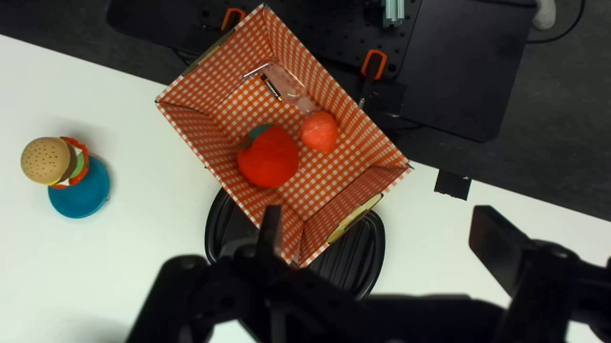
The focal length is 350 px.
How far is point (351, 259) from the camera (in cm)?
52.0
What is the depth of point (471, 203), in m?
0.516
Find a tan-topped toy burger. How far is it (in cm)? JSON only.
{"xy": [55, 162], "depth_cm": 49.1}
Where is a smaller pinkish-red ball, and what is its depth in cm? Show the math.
Pixel: (320, 131)
Endpoints: (313, 149), (327, 112)
Size in pixels = √((327 − 313)² + (149 − 112)²) = 40 px
Actual size ≈ 5.2 cm
Depth = focal length × actual size ÷ size in pixels = 350 × 5.2 ÷ 40 = 45.5 cm
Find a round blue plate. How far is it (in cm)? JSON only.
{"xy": [79, 193], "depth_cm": 54.0}
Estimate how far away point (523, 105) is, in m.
1.288
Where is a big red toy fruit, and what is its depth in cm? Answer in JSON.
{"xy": [269, 157], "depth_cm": 42.9}
